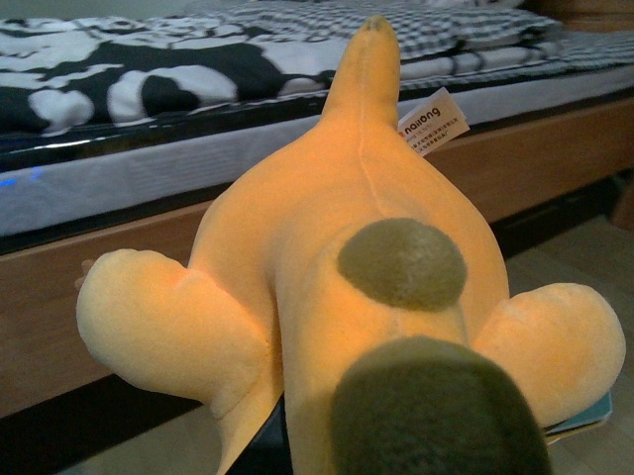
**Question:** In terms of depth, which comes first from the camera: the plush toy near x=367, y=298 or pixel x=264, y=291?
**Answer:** the plush toy near x=367, y=298

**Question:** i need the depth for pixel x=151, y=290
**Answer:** ~11.0cm

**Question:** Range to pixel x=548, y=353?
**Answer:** ~10.7cm

